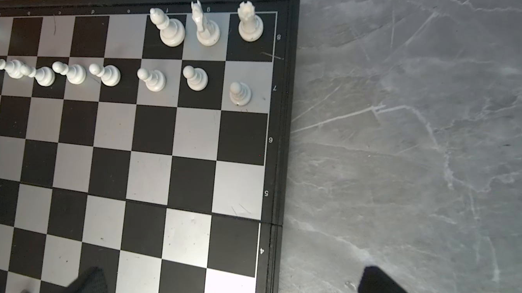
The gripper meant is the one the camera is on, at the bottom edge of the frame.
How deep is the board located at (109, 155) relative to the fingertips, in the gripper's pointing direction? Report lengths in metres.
about 0.122 m

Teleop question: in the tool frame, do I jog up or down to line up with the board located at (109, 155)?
down

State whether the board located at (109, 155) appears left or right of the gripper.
left

